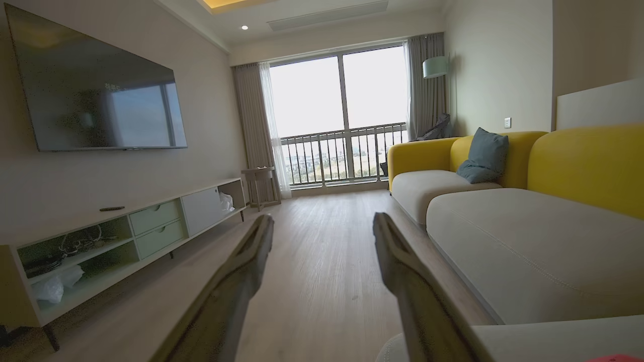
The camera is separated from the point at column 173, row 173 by seven feet.
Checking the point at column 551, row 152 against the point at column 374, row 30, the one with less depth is the point at column 551, row 152.
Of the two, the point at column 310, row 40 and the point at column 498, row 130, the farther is the point at column 310, row 40.
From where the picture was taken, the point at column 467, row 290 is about four feet away.
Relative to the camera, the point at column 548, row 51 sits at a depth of five feet.
